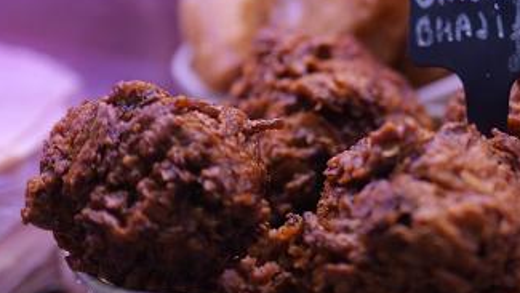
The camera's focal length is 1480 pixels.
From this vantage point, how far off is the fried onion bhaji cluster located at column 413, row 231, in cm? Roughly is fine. Somewhere near 42 cm.
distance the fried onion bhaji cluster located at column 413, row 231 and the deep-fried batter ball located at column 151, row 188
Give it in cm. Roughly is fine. It comes to 8 cm.
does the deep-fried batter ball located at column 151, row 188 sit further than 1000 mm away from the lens No.
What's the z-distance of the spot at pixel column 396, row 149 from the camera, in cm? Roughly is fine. 44 cm or so.
